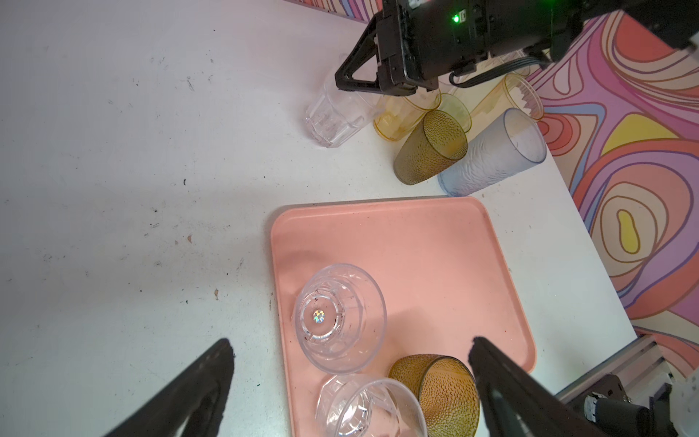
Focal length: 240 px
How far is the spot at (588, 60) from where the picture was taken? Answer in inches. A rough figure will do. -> 24 in
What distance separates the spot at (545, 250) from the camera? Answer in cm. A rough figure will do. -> 49 cm
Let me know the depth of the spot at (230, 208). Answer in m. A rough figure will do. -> 0.29 m
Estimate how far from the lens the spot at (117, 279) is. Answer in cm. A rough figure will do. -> 23 cm
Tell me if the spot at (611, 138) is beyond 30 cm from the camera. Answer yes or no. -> yes
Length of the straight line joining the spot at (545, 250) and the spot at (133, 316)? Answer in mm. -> 648 mm
